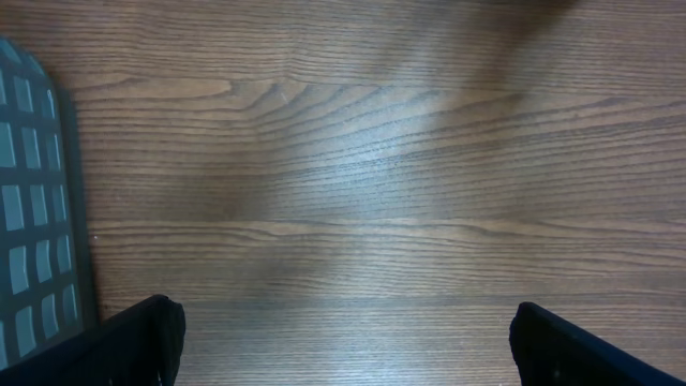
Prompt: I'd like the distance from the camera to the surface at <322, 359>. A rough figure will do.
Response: Roughly 32 centimetres

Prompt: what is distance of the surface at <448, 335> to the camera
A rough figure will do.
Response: Roughly 33 centimetres

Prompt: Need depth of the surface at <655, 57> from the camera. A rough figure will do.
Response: Roughly 34 centimetres

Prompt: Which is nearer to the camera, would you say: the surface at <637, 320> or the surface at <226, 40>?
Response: The surface at <226, 40>

